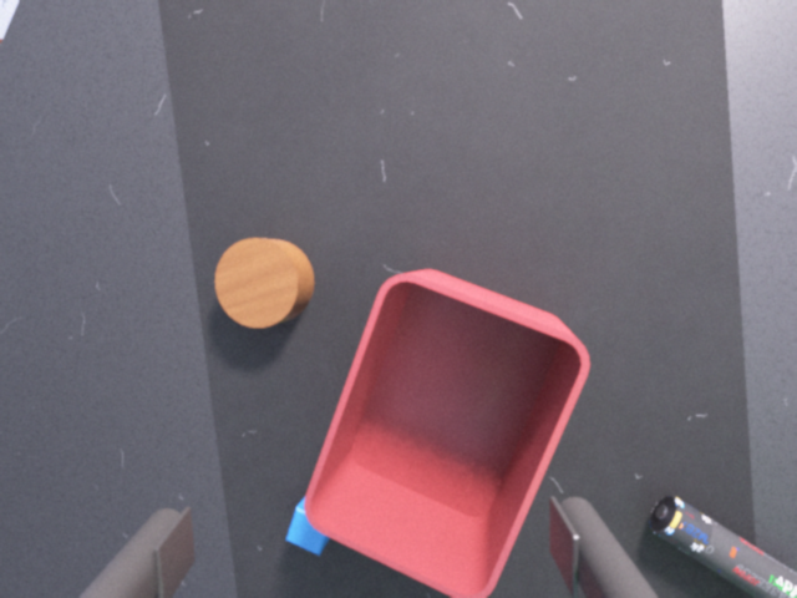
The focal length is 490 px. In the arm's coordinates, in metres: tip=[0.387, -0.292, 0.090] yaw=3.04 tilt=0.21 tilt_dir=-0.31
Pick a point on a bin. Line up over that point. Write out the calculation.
Bin: at (445, 430)
Where the gripper would land: (432, 397)
Offset right in the image ≈ 0.006 m
Offset up in the image ≈ -0.019 m
Image right, in the arm's axes = (cos(yaw), sin(yaw)) = (cos(3.04), sin(3.04)) = (-0.995, 0.101)
Image up, in the arm's axes = (-sin(yaw), cos(yaw)) = (-0.101, -0.995)
Move = offset right * image right + offset up * image up = 0.006 * (-0.995, 0.101) + (-0.019) * (-0.101, -0.995) = (-0.004, 0.020) m
New position = tip + move = (0.387, -0.292) + (-0.004, 0.020) = (0.383, -0.272) m
Distance to move = sqrt((-0.004)^2 + 0.020^2) = 0.02040 m
Lined up to begin with (within 0.02 m)? 0.02040 >= 0.02, so no
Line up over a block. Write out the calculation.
Block: at (305, 532)
Where the gripper would land: (432, 397)
Offset right in the image ≈ -0.072 m
Offset up in the image ≈ -0.075 m
Image right, in the arm's axes = (cos(yaw), sin(yaw)) = (cos(3.04), sin(3.04)) = (-0.995, 0.101)
Image up, in the arm's axes = (-sin(yaw), cos(yaw)) = (-0.101, -0.995)
Move = offset right * image right + offset up * image up = -0.072 * (-0.995, 0.101) + (-0.075) * (-0.101, -0.995) = (0.079, 0.067) m
New position = tip + move = (0.387, -0.292) + (0.079, 0.067) = (0.466, -0.225) m
Distance to move = sqrt(0.079^2 + 0.067^2) = 0.104 m
Lined up to begin with (within 0.02 m)? 0.104 >= 0.02, so no
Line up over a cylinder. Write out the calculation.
Cylinder: at (264, 282)
Where the gripper would land: (432, 397)
Offset right in the image ≈ -0.087 m
Offset up in the image ≈ 0.066 m
Image right, in the arm's axes = (cos(yaw), sin(yaw)) = (cos(3.04), sin(3.04)) = (-0.995, 0.101)
Image up, in the arm's axes = (-sin(yaw), cos(yaw)) = (-0.101, -0.995)
Move = offset right * image right + offset up * image up = -0.087 * (-0.995, 0.101) + 0.066 * (-0.101, -0.995) = (0.080, -0.074) m
New position = tip + move = (0.387, -0.292) + (0.080, -0.074) = (0.467, -0.366) m
Distance to move = sqrt(0.080^2 + (-0.074)^2) = 0.109 m
Lined up to begin with (within 0.02 m)? 0.109 >= 0.02, so no
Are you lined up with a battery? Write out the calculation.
Battery: at (721, 550)
Where the gripper would land: (432, 397)
Offset right in the image ≈ 0.139 m
Offset up in the image ≈ -0.066 m
Image right, in the arm's axes = (cos(yaw), sin(yaw)) = (cos(3.04), sin(3.04)) = (-0.995, 0.101)
Image up, in the arm's axes = (-sin(yaw), cos(yaw)) = (-0.101, -0.995)
Move = offset right * image right + offset up * image up = 0.139 * (-0.995, 0.101) + (-0.066) * (-0.101, -0.995) = (-0.132, 0.080) m
New position = tip + move = (0.387, -0.292) + (-0.132, 0.080) = (0.255, -0.212) m
Distance to move = sqrt((-0.132)^2 + 0.080^2) = 0.154 m
Lined up (within 0.02 m)? 0.154 >= 0.02, so no
